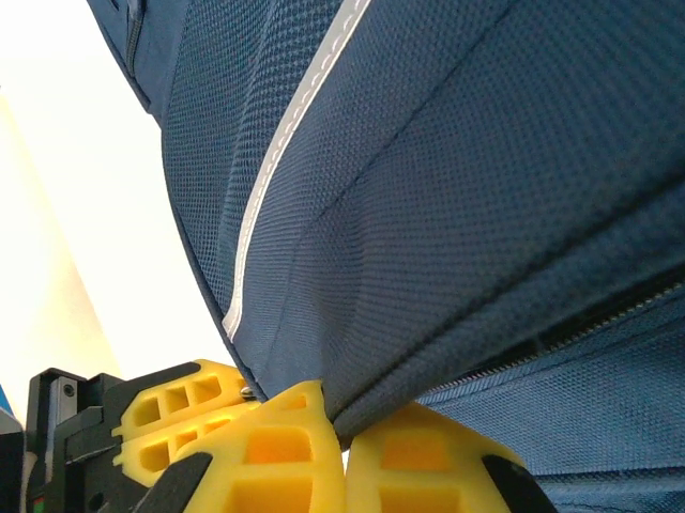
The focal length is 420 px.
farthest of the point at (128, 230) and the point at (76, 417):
The point at (128, 230)
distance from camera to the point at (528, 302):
5.2 centimeters
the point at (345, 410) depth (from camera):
7.6 centimeters
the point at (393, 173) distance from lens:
7.5 centimeters
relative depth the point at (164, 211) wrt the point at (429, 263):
32.7 centimeters
